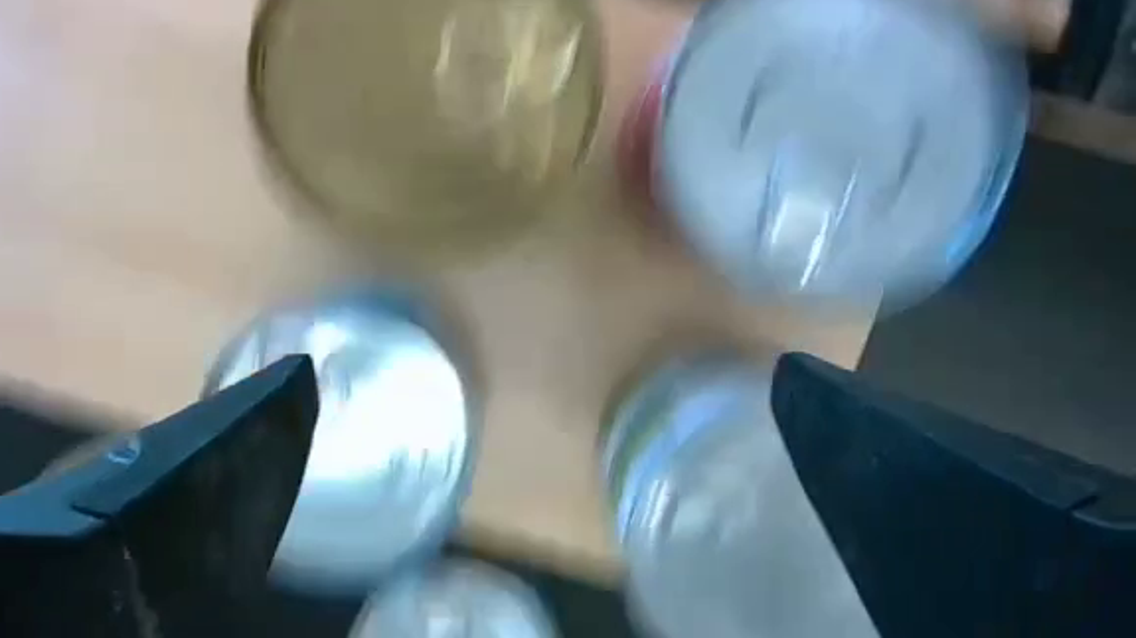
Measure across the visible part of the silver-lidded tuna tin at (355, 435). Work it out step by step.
Actual size ≈ 8.7 cm
Opposite edges: (310, 307), (402, 568)
Apparent size = √((402 − 310)² + (568 − 307)²) = 277 px
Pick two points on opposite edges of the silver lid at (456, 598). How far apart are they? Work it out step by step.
Actual size ≈ 6.9 cm
Opposite edges: (370, 598), (538, 598)
Apparent size = 538 − 370 = 168 px
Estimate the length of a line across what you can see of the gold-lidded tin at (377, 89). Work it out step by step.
Actual size ≈ 8.7 cm
Opposite edges: (249, 89), (599, 89)
Apparent size = 599 − 249 = 350 px
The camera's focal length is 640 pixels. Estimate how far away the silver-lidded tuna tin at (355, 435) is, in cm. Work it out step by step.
Distance = focal length × actual size / apparent size = 640 × 8.7 / 277 = 20.1 cm
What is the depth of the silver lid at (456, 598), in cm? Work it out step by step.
Distance = focal length × actual size / apparent size = 640 × 6.9 / 168 = 26.3 cm
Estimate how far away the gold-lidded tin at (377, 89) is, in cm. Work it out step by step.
Distance = focal length × actual size / apparent size = 640 × 8.7 / 350 = 15.9 cm
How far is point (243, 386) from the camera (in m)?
0.090
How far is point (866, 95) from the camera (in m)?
0.156
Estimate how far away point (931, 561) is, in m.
0.073
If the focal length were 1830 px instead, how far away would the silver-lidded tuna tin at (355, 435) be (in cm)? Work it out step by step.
Distance = focal length × actual size / apparent size = 1830 × 8.7 / 277 = 57.5 cm
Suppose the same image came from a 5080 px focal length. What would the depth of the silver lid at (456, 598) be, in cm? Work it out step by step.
Distance = focal length × actual size / apparent size = 5080 × 6.9 / 168 = 208.6 cm
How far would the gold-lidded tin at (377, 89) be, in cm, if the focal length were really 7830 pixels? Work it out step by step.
Distance = focal length × actual size / apparent size = 7830 × 8.7 / 350 = 194.6 cm
